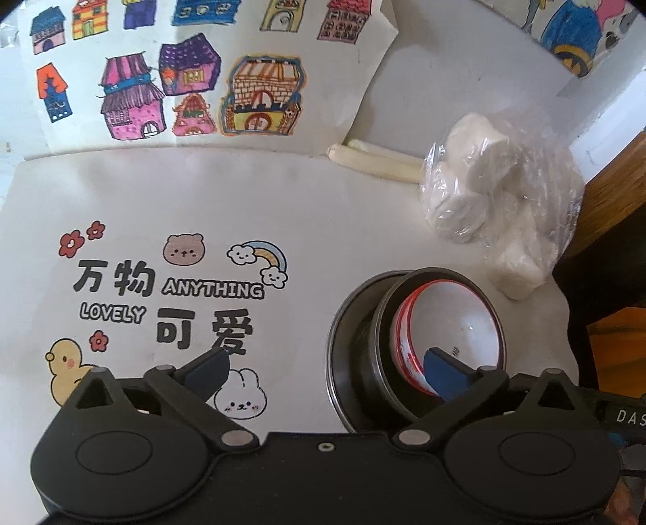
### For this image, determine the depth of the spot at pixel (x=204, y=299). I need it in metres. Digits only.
0.239

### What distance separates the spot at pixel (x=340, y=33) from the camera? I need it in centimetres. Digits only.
20.5

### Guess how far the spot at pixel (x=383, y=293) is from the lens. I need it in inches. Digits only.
9.9

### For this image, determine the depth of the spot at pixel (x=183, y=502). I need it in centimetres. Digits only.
3.8

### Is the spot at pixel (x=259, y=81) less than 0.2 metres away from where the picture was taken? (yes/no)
no

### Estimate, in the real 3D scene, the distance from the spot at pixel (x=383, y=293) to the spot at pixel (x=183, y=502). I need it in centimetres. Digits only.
22.8

